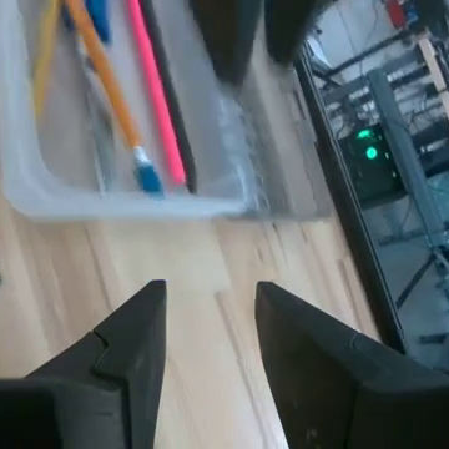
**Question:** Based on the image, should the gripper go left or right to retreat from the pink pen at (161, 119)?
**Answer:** right

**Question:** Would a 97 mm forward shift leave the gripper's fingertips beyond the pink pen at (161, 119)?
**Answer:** no

